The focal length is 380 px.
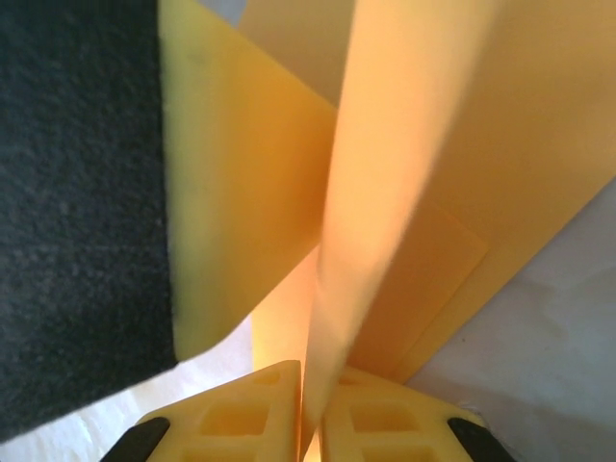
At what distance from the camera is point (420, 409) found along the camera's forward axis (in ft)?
0.22

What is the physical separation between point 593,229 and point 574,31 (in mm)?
32

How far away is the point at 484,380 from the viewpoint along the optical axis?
0.07 metres

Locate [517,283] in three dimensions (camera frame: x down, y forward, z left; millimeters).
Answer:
(9, 68, -38)

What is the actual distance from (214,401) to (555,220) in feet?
0.22

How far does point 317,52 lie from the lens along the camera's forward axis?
0.297 feet

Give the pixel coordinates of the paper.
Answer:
(385, 192)

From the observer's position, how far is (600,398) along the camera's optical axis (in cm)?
6.1

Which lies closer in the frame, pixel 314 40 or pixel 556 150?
pixel 556 150

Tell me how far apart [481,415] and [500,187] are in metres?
0.04

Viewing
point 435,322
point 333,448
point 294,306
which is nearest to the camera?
point 333,448

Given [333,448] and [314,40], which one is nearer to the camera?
[333,448]

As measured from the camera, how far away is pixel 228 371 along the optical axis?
117 mm

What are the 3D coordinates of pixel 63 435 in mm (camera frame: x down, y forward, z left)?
(110, 205, 134)

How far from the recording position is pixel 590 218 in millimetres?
61

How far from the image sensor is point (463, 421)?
0.203ft

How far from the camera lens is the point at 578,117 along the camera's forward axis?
6.0 centimetres

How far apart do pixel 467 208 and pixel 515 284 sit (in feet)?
0.05
